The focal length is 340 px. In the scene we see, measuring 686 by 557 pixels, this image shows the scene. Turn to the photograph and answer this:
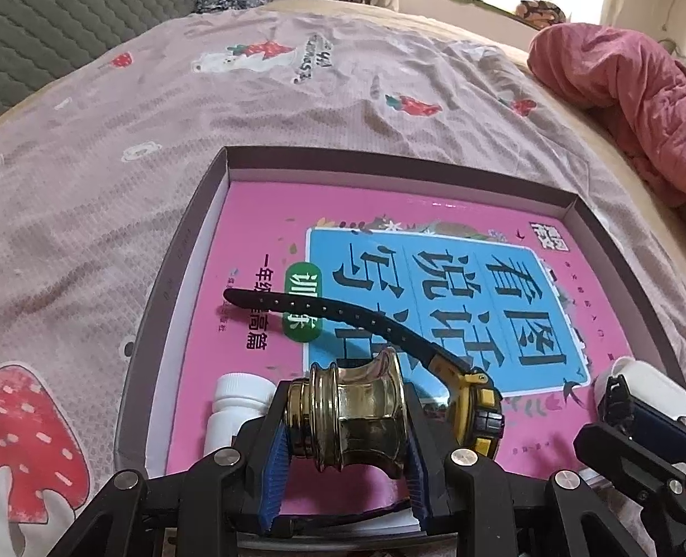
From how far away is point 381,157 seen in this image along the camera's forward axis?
0.787 feet

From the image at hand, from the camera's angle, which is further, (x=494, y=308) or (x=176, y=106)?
(x=176, y=106)

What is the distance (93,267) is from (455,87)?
522 mm

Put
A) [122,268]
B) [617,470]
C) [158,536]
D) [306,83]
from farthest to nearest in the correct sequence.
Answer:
[306,83] > [122,268] > [617,470] > [158,536]

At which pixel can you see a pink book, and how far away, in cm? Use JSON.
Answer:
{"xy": [266, 233], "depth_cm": 20.9}

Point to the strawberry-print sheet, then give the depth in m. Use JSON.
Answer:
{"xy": [104, 171], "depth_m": 0.227}

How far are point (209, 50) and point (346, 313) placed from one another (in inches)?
21.34

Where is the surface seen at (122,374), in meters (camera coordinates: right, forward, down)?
(-0.109, 0.140, 0.045)

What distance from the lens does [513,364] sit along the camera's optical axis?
16.8 centimetres

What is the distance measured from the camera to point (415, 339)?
0.446 ft

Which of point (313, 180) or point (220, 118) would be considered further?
point (220, 118)

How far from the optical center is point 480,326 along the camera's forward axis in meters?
0.181

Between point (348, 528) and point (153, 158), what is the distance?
0.289 m

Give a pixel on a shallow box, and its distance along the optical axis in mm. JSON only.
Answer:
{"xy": [188, 233], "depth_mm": 172}

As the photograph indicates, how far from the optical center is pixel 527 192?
261mm

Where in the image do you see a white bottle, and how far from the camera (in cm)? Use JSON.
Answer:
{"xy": [236, 411], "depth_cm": 11.1}

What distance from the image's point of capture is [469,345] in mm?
172

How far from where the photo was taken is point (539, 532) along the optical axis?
2.16 inches

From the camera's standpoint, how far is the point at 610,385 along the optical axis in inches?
4.72

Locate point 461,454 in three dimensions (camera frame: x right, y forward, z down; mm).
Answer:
(30, 76, 44)

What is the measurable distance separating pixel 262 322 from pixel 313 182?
123mm
